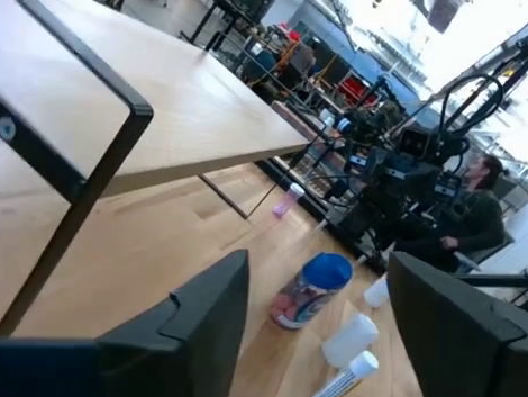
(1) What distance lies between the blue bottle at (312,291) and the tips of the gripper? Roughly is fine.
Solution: 27 centimeters.
